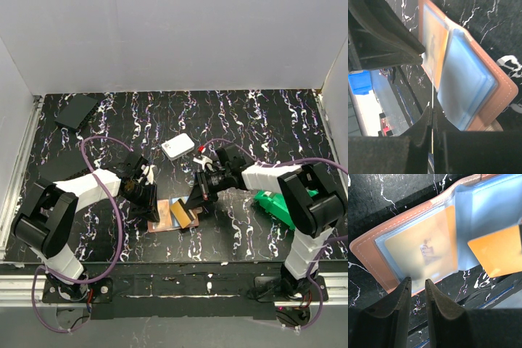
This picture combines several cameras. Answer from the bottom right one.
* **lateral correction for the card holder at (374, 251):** left
